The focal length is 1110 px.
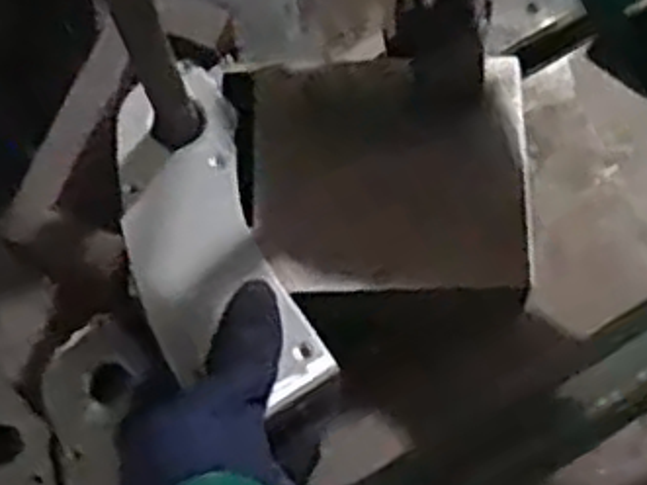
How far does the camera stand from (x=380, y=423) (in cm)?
55.2

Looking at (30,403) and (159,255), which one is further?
(30,403)

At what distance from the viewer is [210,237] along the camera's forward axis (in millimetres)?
505

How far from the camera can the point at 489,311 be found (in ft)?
1.824

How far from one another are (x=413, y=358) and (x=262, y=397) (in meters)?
0.115

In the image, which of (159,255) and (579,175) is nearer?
(159,255)

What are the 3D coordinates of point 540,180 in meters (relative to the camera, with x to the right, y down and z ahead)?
(0.117, -0.033, 0.599)

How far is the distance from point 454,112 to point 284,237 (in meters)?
0.101

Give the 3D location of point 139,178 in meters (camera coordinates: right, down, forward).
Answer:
(-0.085, -0.029, 0.519)

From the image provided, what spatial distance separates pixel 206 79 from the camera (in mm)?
536

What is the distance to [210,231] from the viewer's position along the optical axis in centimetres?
50.7

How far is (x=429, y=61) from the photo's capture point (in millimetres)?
530

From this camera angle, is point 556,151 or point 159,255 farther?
point 556,151

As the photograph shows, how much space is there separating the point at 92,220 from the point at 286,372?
0.113 meters

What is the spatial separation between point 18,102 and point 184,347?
0.874 ft

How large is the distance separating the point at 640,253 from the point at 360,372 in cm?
16.2

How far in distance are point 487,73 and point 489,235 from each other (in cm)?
7.9

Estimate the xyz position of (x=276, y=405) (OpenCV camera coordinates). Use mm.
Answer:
(-20, 71, 481)

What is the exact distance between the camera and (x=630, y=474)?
0.608 m

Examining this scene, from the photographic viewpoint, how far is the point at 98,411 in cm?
57.1

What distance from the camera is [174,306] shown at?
0.490 metres
